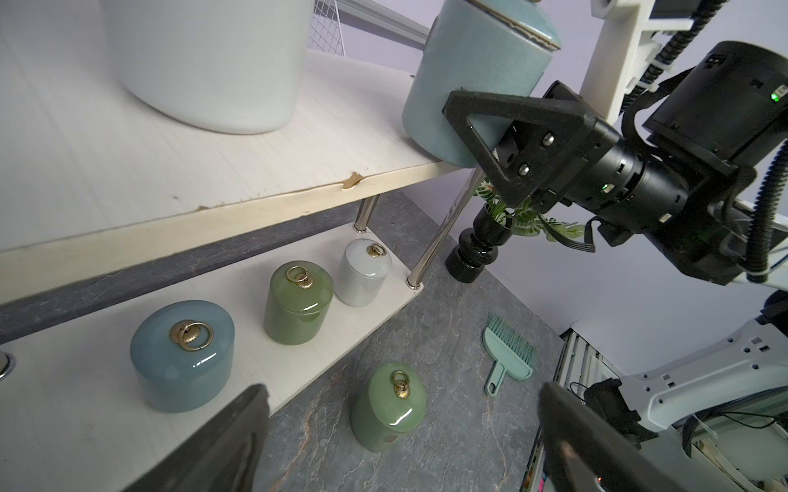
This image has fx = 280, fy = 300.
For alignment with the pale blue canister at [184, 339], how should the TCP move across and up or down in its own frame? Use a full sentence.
The in-plane displacement from the gripper axis to the pale blue canister at [184, 339] amounts to 0.183m to the left and 0.089m down.

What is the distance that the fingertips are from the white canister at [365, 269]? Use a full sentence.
The gap between the jaw tips and the white canister at [365, 269] is about 0.300m.

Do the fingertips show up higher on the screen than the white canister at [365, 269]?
No.

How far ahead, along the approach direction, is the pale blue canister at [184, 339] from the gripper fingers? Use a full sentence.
Ignoring sideways offset, the pale blue canister at [184, 339] is ahead of the fingertips along the tool axis by 0.115m.

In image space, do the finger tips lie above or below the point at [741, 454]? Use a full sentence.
The finger tips appear above the point at [741, 454] in the shot.

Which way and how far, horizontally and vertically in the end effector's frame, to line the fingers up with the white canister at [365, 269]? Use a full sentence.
In the end effector's frame, pointing the fingers straight at the white canister at [365, 269] calls for a shift of 0.045m to the left and 0.120m down.

